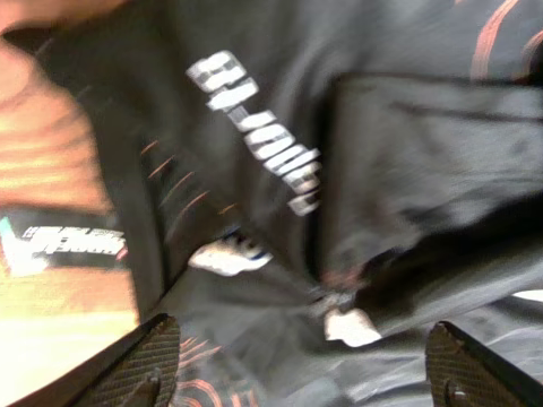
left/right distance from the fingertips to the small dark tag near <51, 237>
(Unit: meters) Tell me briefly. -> 0.098 metres to the left, more or less.
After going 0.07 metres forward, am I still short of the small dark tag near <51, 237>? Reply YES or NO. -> NO
